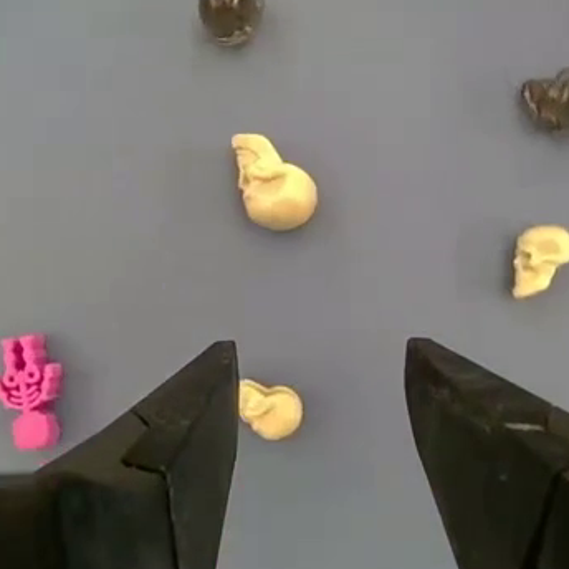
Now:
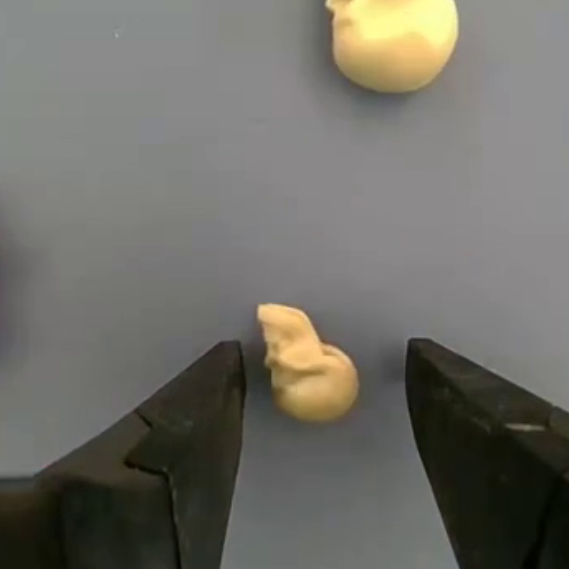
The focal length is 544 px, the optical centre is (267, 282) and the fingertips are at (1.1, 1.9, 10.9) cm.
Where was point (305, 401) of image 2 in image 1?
[262, 426]
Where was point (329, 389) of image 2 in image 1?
[283, 413]
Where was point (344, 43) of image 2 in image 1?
[252, 208]
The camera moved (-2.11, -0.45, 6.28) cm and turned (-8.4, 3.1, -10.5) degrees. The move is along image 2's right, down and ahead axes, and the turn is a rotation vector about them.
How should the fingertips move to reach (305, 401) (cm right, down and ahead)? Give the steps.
In image 1: (262, 426)
Lens distortion: small
Corrected for the turn = (262, 426) rotated by (8.4, -3.1, 10.5) degrees = (215, 338)
Shift in x = 215 − 305 = -90 px
Pixels from centre = 215 − 267 = -52 px
Depth = (focal length × move right − pixels from centre × move ahead) ÷ shift = (544 × (-2.11) − (-52) × 6.28) ÷ (-90) = (-1147.84 − (-326.56)) ÷ (-90) = -821.28 ÷ (-90) = 9.1 cm
Right of the camera = (x − centre x) × depth ÷ focal length = (305 − 267) × 9.1 ÷ 544 = 0.6 cm
Down from the camera = (y − centre y) × depth ÷ focal length = (401 − 282) × 9.1 ÷ 544 = 2.0 cm
Offset = (right, down, depth) − fingertips = (0.6, 2.0, 9.1) − (1.1, 1.9, 10.9) = (-0.5, 0.1, -1.8) cm
If I closed now, would that point be between the fingertips? yes
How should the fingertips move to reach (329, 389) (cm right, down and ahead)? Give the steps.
In image 1: (283, 413)
Lens distortion: small
Corrected for the turn = (283, 413) rotated by (8.4, -3.1, 10.5) degrees = (237, 329)
Shift in x = 237 − 329 = -92 px
Pixels from centre = 237 − 267 = -30 px
Depth = (focal length × move right − pixels from centre × move ahead) ÷ shift = (544 × (-2.11) − (-30) × 6.28) ÷ (-92) = (-1147.84 − (-188.4)) ÷ (-92) = -959.44 ÷ (-92) = 10.4 cm
Right of the camera = (x − centre x) × depth ÷ focal length = (329 − 267) × 10.4 ÷ 544 = 1.2 cm
Down from the camera = (y − centre y) × depth ÷ focal length = (389 − 282) × 10.4 ÷ 544 = 2.0 cm
Offset = (right, down, depth) − fingertips = (1.2, 2.0, 10.4) − (1.1, 1.9, 10.9) = (0.1, 0.1, -0.5) cm
If I closed now, would that point be between the fingertips? yes
